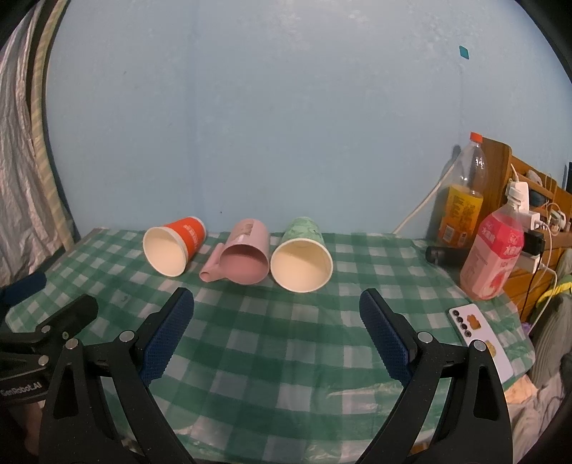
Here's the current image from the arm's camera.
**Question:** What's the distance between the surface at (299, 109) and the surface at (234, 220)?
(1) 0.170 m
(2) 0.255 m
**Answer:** (2)

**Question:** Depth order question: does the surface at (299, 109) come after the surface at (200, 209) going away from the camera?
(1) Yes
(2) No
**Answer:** (2)

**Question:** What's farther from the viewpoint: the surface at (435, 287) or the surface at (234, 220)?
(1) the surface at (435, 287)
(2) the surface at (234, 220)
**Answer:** (2)

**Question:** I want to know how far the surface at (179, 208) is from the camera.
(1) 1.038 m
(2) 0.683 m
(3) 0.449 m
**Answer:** (3)

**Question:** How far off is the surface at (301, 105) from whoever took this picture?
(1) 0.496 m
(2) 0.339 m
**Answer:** (2)

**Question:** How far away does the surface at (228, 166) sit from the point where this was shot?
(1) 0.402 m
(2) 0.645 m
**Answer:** (1)

